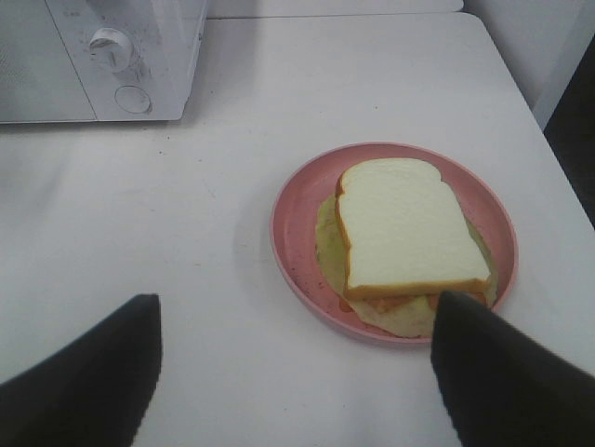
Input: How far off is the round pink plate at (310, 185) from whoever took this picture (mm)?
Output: 457 mm.
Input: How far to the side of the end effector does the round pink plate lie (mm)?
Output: Right: 20 mm.
